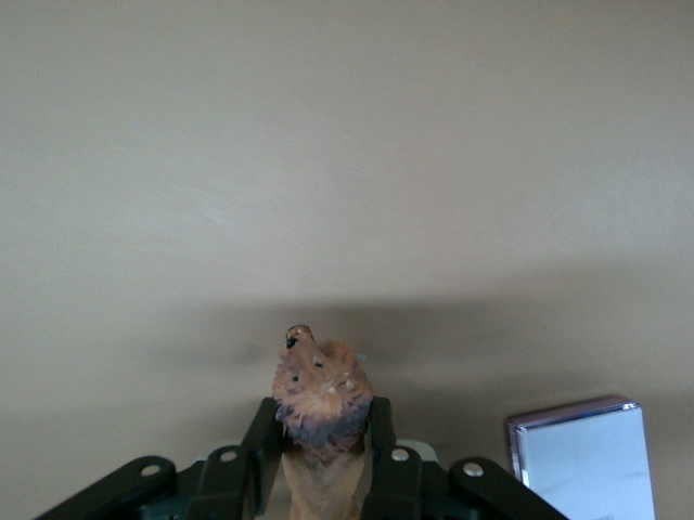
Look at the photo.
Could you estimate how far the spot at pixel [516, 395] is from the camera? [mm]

240 millimetres.

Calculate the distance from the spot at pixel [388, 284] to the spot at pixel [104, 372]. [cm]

15.4 centimetres.

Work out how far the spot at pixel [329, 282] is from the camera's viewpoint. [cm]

22.7 centimetres.

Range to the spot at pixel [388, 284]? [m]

0.231 metres.

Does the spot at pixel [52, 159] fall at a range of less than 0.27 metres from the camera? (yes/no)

Yes.

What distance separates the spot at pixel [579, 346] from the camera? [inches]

9.7 inches.

